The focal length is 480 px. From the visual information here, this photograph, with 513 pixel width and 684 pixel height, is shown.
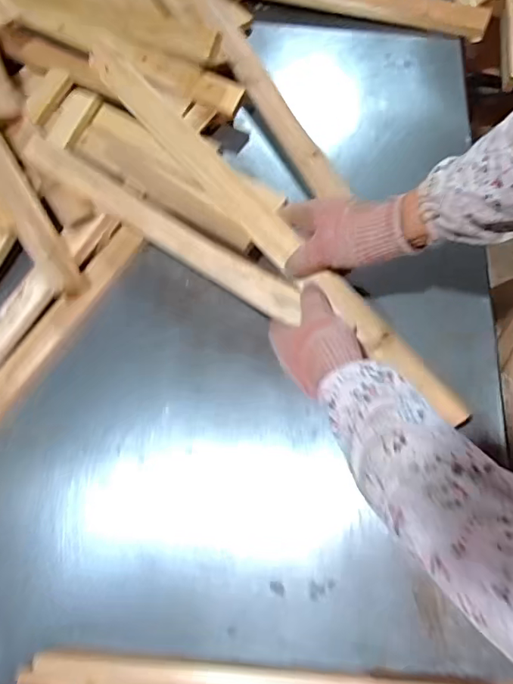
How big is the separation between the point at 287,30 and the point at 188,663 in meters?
0.85

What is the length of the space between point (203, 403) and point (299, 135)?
1.281ft

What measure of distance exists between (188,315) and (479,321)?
0.35 meters

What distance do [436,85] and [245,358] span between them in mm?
489

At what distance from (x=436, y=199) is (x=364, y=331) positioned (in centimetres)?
15.6

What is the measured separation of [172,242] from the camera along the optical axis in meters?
0.58

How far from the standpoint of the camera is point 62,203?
62.6 cm

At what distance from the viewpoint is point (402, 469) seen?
0.35 meters

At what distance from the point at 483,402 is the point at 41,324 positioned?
1.750 ft

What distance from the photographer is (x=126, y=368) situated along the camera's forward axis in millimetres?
599

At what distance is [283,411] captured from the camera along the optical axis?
57.9 cm

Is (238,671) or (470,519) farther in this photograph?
(238,671)

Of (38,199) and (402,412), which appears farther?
(38,199)

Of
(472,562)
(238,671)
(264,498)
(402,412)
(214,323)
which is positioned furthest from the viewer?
(214,323)

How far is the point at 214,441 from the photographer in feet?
1.90

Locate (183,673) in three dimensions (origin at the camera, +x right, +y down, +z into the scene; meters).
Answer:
(-0.068, 0.309, 0.449)

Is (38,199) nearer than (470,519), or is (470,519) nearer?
(470,519)

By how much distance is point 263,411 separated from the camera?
58.3 centimetres

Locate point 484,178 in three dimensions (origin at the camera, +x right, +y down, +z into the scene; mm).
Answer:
(187, -134, 394)

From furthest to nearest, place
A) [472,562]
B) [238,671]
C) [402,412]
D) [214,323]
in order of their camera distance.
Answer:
[214,323], [238,671], [402,412], [472,562]

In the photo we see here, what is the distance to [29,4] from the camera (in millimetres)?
755

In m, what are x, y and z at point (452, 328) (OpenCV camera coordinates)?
(0.228, -0.015, 0.557)

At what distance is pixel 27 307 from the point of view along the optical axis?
0.59 metres
